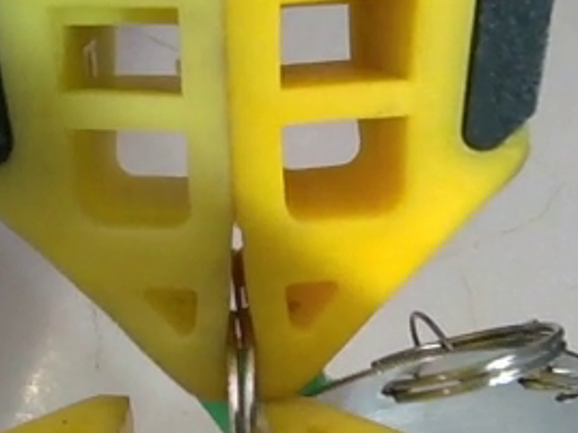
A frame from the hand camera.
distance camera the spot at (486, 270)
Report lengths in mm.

306 mm.

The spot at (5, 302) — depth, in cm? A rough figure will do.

32 cm.

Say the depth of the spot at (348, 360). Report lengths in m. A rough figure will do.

0.29 m.

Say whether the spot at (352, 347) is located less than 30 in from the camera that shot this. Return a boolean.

True

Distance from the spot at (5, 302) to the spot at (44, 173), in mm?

267 mm.

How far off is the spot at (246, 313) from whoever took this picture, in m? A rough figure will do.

0.09 m.

